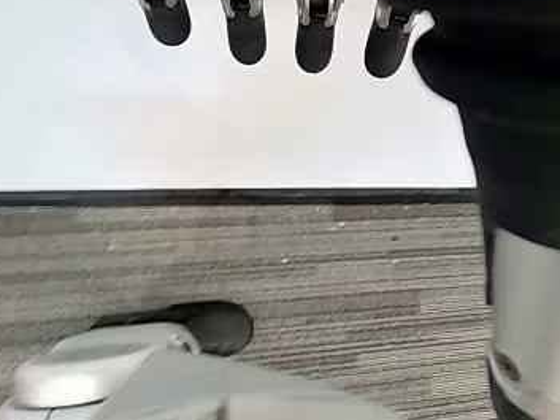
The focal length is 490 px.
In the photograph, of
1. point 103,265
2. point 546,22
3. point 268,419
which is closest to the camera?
point 546,22

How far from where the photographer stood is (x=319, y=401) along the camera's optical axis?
14.9 cm

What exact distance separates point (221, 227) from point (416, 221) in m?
0.26

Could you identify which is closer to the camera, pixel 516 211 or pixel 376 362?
pixel 516 211

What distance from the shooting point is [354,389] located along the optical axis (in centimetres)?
61.1

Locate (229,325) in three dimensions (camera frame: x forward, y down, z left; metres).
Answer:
(0.593, 0.134, 0.059)

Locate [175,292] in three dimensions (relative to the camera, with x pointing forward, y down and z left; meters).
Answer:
(0.586, 0.095, 0.121)

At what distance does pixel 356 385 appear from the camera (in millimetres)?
610

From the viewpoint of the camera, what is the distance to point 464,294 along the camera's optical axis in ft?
2.16

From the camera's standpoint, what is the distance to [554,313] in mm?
72

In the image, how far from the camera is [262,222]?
0.61 metres

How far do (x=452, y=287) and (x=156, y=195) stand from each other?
396 mm

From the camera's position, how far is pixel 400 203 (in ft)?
2.16

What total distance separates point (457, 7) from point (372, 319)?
60.2 cm

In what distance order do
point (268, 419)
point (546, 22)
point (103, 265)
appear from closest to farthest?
point (546, 22) < point (268, 419) < point (103, 265)

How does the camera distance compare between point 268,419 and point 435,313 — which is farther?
point 435,313

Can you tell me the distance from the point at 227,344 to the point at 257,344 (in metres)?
0.04

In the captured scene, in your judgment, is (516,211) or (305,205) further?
(305,205)

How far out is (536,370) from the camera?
0.265 feet

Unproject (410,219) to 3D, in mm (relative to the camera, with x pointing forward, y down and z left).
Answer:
(656, 11, -172)

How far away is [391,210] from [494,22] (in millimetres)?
612

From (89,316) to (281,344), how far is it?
0.22 metres

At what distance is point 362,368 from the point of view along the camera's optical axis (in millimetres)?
615
